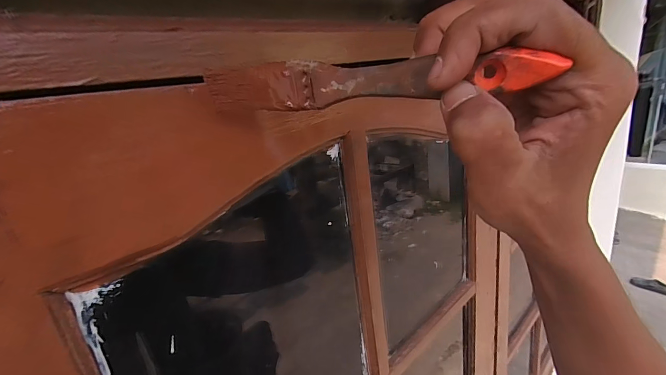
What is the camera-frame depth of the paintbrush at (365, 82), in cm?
14.9
